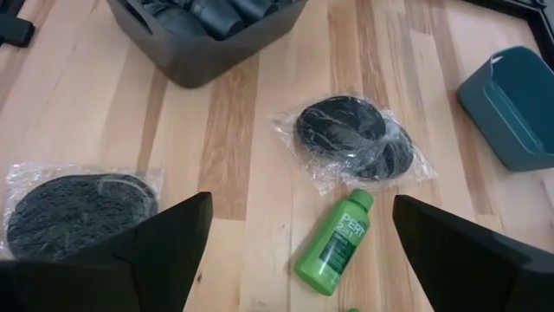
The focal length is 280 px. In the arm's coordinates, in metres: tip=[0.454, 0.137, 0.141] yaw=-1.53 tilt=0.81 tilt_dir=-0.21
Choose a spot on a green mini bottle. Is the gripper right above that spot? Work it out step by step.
Green mini bottle: pixel (322, 263)
Where the gripper would land: (244, 248)
Error right in the picture ≈ 0.061 m
Error up in the picture ≈ -0.014 m
Picture right, in the arm's axes = (cos(yaw), sin(yaw)) = (cos(-1.53), sin(-1.53)) = (0.041, -0.999)
Picture up, in the arm's axes = (-sin(yaw), cos(yaw)) = (0.999, 0.041)
Move = error right * picture right + error up * picture up = 0.061 * (0.041, -0.999) + (-0.014) * (0.999, 0.041) = (-0.011, -0.062) m
New position = tip + move = (0.454, 0.137) + (-0.011, -0.062) = (0.443, 0.075) m
Length of the move = sqrt((-0.011)^2 + (-0.062)^2) = 0.063 m
Lined up (within 0.02 m)? 0.063 >= 0.02, so no
